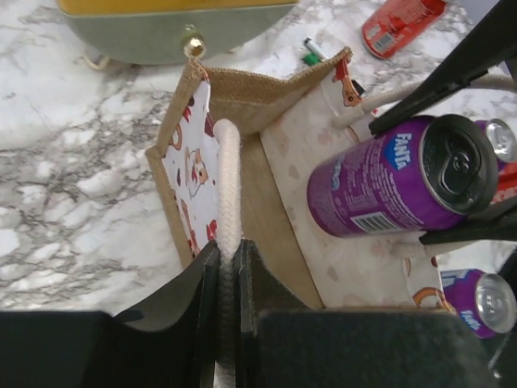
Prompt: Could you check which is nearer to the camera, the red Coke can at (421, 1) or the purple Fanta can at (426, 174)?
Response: The purple Fanta can

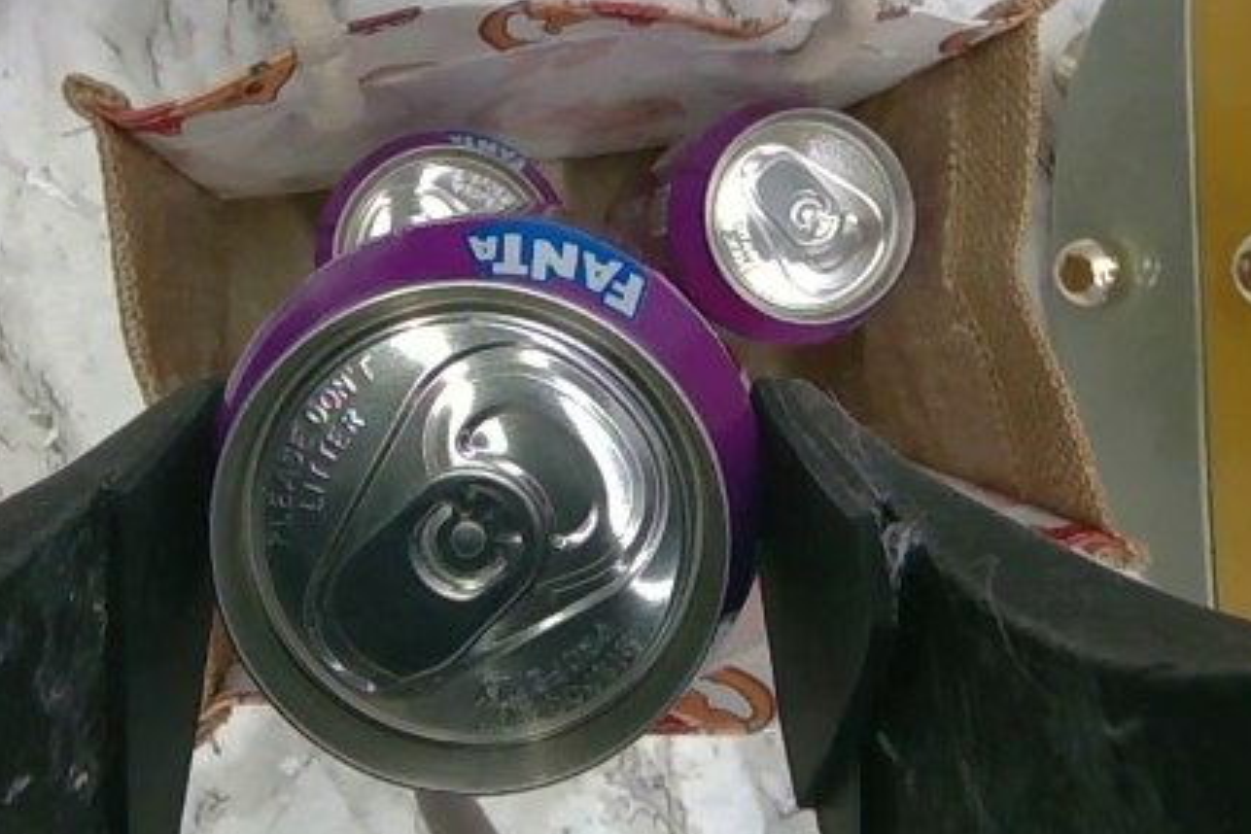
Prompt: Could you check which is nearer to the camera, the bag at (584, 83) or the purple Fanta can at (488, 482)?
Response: The purple Fanta can

